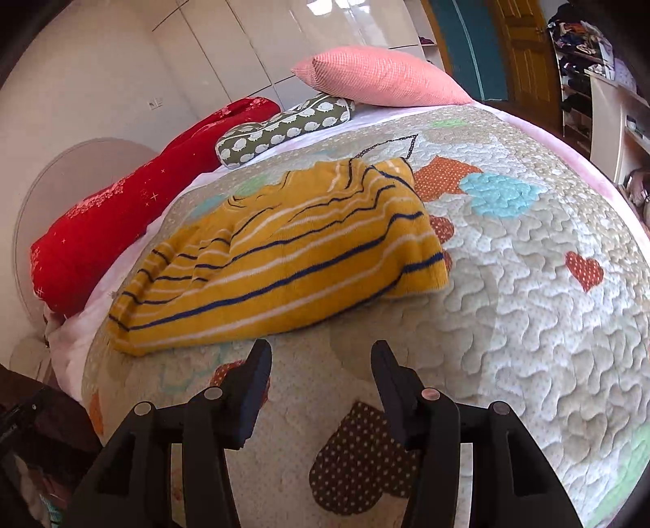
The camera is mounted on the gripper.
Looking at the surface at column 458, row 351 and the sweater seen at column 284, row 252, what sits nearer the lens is the surface at column 458, row 351.
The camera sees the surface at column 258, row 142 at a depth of 60.5 cm.
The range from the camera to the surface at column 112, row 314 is 25.4 cm.
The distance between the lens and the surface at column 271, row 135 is 59.8 cm.
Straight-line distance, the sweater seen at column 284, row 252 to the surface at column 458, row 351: 15.1 cm.
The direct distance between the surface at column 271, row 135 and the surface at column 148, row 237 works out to 47.4 cm.
